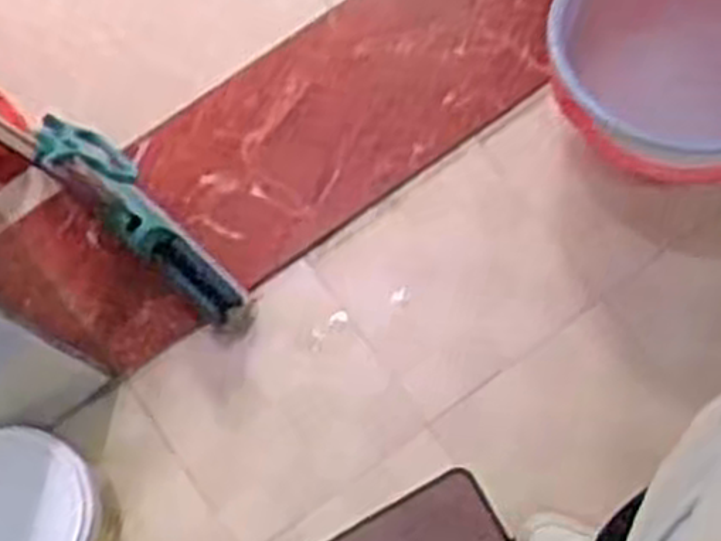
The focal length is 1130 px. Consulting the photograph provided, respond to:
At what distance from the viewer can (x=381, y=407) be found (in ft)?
5.17

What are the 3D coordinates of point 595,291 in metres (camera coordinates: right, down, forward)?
(0.324, 0.028, 1.546)

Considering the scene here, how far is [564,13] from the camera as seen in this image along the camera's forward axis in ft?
5.04

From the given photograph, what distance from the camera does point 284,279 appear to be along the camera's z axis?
161.6cm

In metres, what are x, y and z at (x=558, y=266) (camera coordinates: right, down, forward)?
(0.275, -0.005, 1.561)

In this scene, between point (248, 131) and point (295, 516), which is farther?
point (248, 131)

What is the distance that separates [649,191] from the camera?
59.90 inches

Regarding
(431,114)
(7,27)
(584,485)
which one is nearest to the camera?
(584,485)

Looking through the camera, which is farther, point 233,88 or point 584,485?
point 233,88

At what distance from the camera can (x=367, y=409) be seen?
1571mm

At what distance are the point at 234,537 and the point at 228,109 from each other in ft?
2.08

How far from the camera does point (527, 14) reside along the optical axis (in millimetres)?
1712

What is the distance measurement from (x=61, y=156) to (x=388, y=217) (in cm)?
49.6

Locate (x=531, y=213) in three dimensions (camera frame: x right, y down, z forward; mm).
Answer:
(240, -80, 1576)

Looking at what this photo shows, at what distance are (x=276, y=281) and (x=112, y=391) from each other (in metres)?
0.27

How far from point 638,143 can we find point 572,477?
0.46 meters

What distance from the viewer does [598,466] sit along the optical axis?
1511 millimetres

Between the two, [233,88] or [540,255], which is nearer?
[540,255]

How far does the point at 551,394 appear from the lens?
154.9 cm

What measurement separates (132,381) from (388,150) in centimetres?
50.3

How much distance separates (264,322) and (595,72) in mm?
597

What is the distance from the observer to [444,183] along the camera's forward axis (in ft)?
5.32

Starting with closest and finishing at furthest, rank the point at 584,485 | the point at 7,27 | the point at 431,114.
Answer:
the point at 584,485 < the point at 431,114 < the point at 7,27
